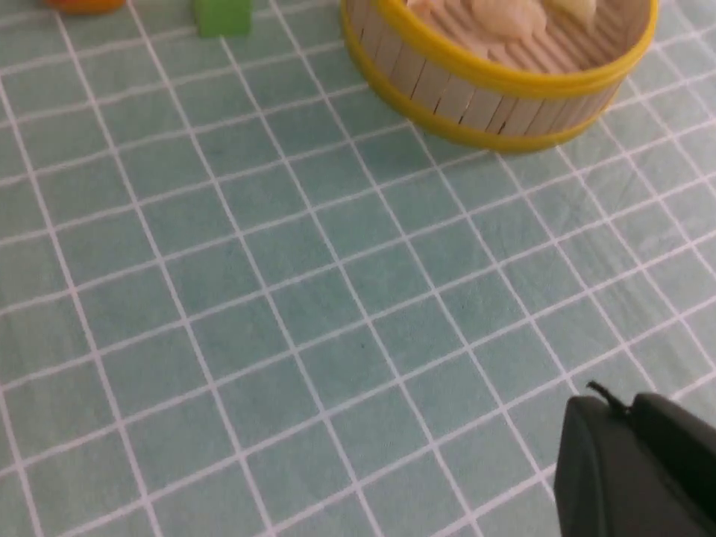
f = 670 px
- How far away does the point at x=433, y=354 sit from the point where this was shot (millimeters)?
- 389 millimeters
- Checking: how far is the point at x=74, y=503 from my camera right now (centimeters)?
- 31.1 centimeters
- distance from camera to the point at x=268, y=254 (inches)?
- 15.6 inches
